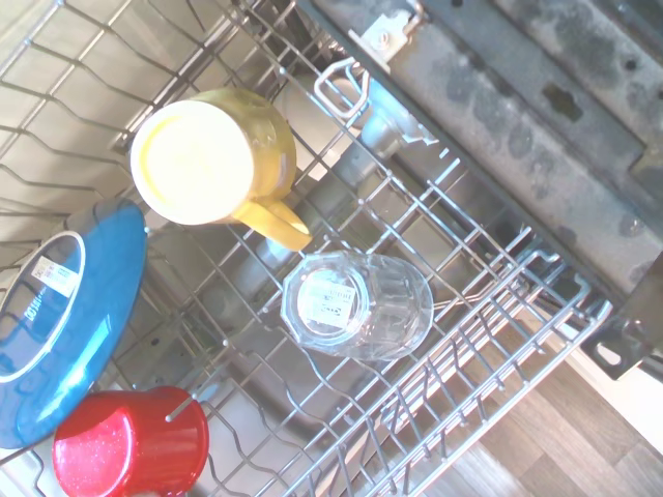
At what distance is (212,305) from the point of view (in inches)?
21.35

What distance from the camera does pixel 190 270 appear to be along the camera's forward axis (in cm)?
54.6

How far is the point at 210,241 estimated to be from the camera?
54.3 cm

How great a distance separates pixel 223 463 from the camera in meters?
0.542

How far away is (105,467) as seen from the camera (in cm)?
43.7

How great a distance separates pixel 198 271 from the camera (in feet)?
1.791

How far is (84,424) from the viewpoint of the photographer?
0.449 m

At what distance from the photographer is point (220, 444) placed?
1.778ft

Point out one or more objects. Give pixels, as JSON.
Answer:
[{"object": "yellow mug", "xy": [215, 158]}, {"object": "clear glass", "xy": [356, 305]}, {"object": "blue bowl", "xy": [64, 321]}, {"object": "red mug", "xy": [131, 455]}]
